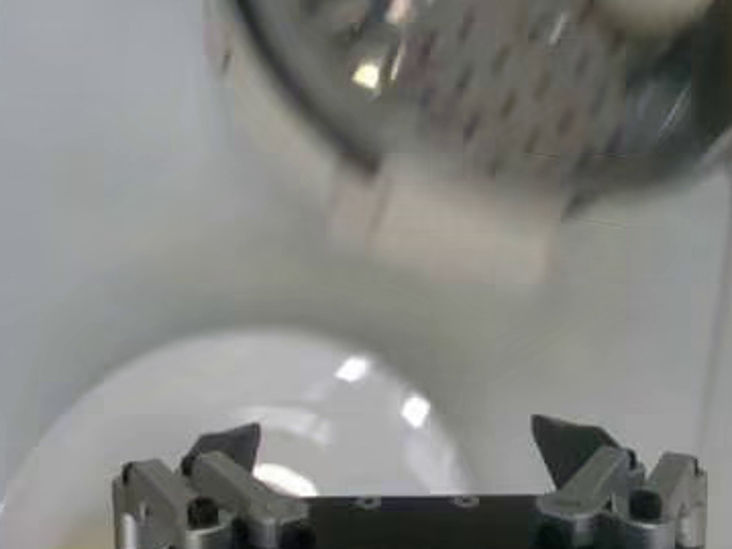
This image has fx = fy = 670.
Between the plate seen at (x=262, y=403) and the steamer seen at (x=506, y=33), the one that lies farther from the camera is the plate.
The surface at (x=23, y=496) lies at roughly 38.1 cm from the camera.
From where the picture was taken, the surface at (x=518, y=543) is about 14.8 cm away.
